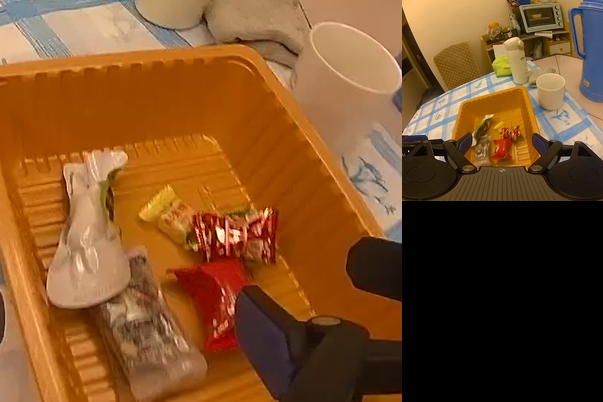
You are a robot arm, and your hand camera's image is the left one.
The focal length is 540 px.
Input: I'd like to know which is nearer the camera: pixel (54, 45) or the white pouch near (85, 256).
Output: The nearer one is the white pouch near (85, 256).
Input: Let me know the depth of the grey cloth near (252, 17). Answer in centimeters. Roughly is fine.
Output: The grey cloth near (252, 17) sits about 50 centimeters away.
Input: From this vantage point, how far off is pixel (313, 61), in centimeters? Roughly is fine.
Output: 39 centimeters.
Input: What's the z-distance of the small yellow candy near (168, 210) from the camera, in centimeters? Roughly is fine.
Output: The camera is 35 centimeters from the small yellow candy near (168, 210).
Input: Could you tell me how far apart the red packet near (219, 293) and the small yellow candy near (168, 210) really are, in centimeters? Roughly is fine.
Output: Around 7 centimeters, point to point.
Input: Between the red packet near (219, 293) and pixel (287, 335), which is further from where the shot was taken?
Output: Farther: the red packet near (219, 293)
